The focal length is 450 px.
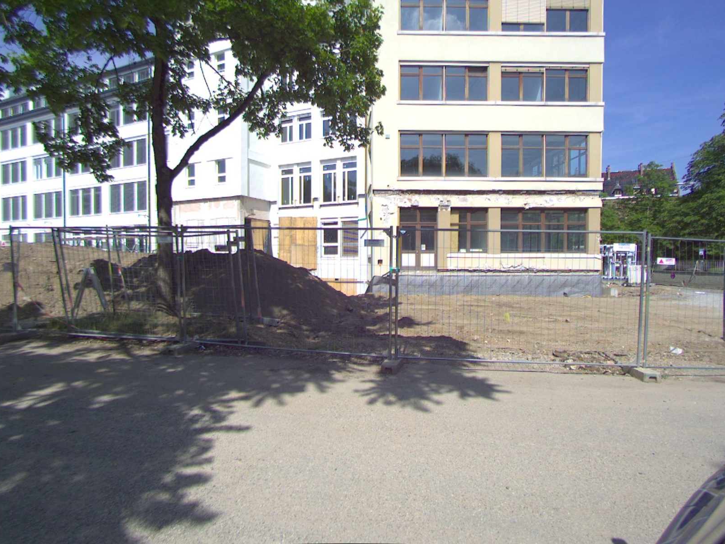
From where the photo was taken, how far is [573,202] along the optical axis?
85.0ft

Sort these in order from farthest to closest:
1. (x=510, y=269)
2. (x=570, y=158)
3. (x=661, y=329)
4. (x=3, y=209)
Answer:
1. (x=3, y=209)
2. (x=570, y=158)
3. (x=510, y=269)
4. (x=661, y=329)

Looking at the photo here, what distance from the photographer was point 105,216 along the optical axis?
1726 inches

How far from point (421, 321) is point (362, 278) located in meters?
19.4

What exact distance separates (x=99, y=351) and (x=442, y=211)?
68.7ft

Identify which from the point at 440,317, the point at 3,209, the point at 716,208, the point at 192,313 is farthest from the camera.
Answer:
the point at 3,209

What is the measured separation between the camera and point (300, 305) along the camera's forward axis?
12.0 metres

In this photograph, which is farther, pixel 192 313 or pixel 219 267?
pixel 219 267

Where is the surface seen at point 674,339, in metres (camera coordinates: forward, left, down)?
(8.89, -6.05, 1.26)

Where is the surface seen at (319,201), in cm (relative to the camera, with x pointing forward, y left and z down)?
(3319, 321, -501)

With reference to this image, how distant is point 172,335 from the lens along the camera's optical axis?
26.1 feet

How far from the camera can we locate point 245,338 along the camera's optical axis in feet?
25.1

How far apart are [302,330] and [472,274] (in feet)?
58.6

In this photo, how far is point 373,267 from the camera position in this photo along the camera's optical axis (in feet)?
83.7

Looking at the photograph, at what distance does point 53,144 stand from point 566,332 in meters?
13.1

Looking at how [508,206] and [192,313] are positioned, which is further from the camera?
[508,206]

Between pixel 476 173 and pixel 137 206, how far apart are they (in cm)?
3239

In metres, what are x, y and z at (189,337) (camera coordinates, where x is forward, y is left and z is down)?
(7.46, 2.89, 1.05)

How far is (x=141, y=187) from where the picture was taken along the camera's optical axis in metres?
41.8

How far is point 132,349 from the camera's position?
7.38m

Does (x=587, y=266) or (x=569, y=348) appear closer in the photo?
(x=569, y=348)

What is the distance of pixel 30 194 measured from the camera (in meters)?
49.4

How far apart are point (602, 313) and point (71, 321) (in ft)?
48.2
